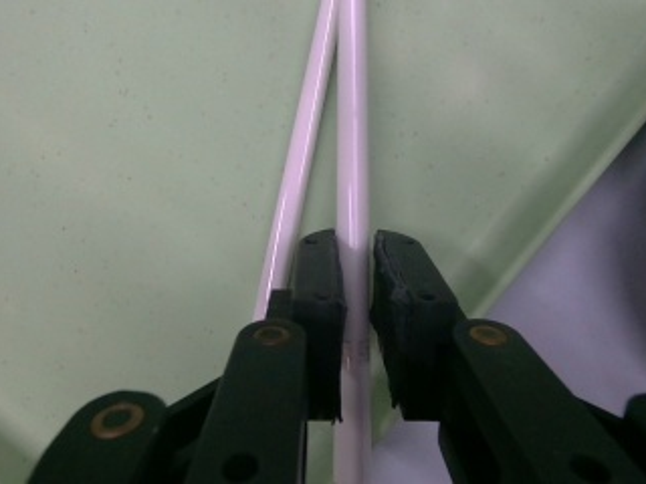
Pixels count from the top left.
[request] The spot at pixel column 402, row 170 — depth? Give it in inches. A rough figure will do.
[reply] 5
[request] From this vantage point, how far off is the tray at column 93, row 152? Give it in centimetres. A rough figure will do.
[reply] 12
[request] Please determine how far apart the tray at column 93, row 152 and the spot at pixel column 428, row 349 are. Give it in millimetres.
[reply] 102
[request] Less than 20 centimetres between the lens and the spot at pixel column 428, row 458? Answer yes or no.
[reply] yes
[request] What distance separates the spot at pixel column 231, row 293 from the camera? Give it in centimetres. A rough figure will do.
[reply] 12
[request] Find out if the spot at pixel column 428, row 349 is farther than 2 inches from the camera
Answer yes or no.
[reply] yes
